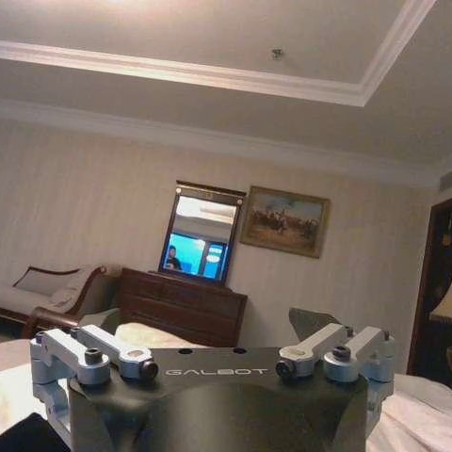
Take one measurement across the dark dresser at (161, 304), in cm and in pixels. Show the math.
True size ~ 111.0 cm
Edges: (118, 295), (241, 322)
Apparent size = sqrt((241 - 118)**2 + (322 - 295)**2) = 126 px
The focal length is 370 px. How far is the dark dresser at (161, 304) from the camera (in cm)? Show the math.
Depth = focal length * true size / apparent size = 370 * 111.0 / 126 = 326.0 cm
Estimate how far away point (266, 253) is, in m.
3.667
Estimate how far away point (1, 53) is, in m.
3.301
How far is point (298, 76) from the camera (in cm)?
282.5
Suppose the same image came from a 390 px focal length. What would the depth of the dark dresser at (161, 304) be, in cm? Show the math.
Depth = focal length * true size / apparent size = 390 * 111.0 / 126 = 343.6 cm
